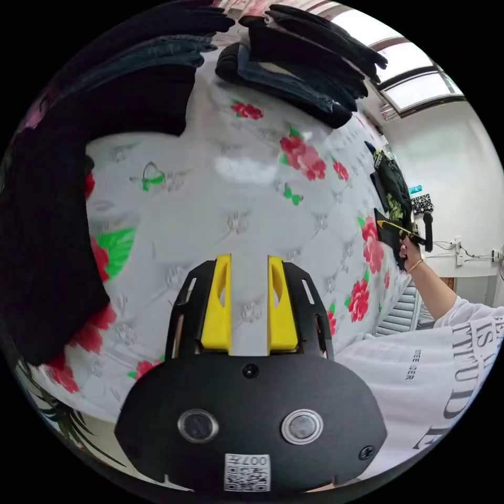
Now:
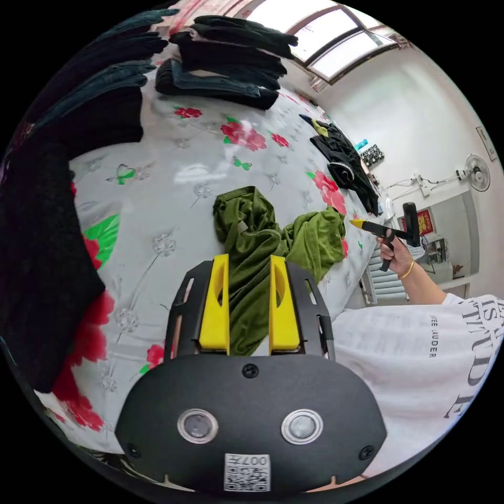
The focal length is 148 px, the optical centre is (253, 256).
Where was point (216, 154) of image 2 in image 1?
[266, 175]
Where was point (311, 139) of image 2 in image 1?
[371, 176]
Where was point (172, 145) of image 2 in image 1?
[218, 150]
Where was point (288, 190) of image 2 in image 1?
[332, 237]
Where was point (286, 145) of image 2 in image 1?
[345, 177]
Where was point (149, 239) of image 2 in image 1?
[163, 267]
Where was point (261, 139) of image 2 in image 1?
[321, 165]
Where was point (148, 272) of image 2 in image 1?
[155, 301]
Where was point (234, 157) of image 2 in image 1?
[286, 184]
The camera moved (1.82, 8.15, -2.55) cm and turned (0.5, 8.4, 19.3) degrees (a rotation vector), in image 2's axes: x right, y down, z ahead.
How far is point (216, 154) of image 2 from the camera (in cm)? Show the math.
Same point in image 1: (266, 175)
Lens distortion: too large to triangulate
Depth ≈ 27.2 cm
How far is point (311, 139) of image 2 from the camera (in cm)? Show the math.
Same point in image 1: (371, 176)
Lens distortion: too large to triangulate
Depth ≈ 56.8 cm
